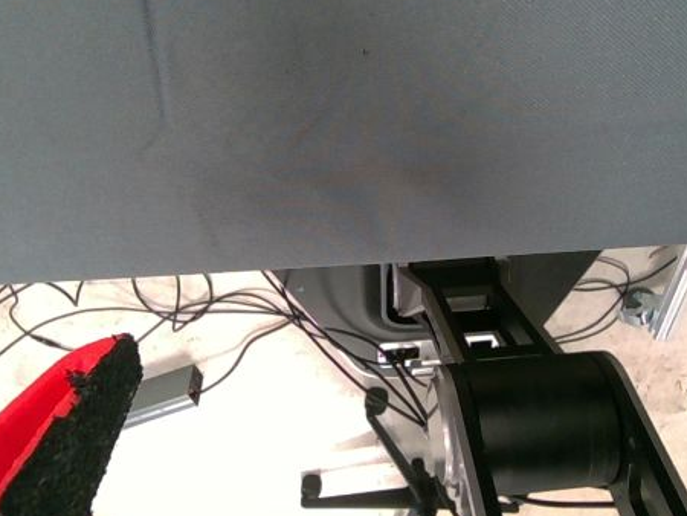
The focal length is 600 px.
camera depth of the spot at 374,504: 61.5 in.
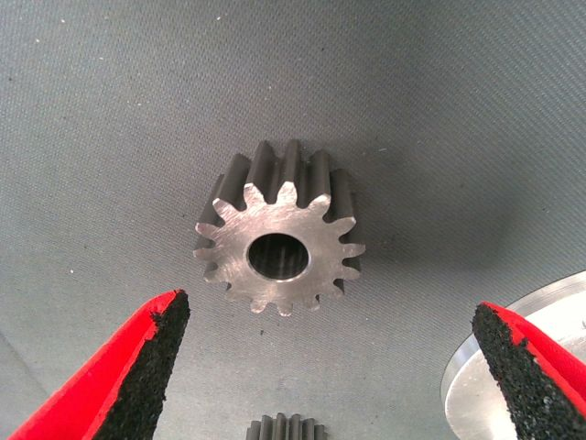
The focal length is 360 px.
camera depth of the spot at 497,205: 4.1 in.
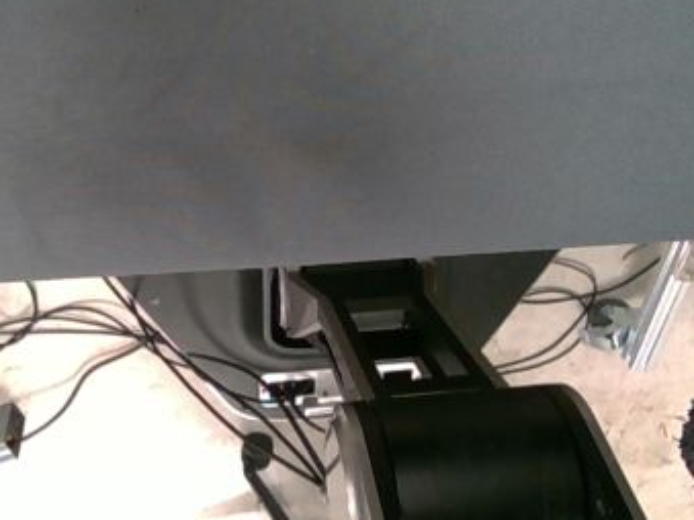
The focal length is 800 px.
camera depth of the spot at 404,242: 9.7 in.
